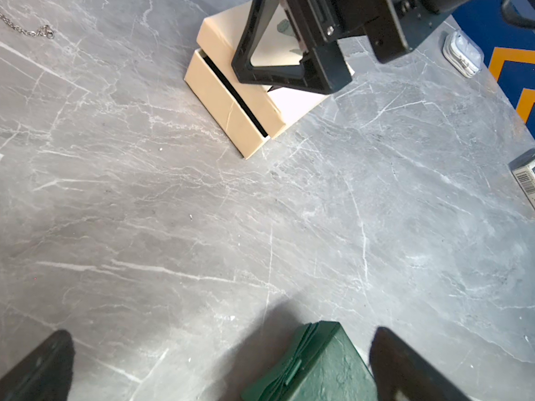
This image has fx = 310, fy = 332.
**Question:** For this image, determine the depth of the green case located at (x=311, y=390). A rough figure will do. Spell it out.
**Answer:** seventeen centimetres

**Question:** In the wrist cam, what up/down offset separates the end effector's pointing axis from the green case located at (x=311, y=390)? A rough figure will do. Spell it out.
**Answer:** down by nine centimetres

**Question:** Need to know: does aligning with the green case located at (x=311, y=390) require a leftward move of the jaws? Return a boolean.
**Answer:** false

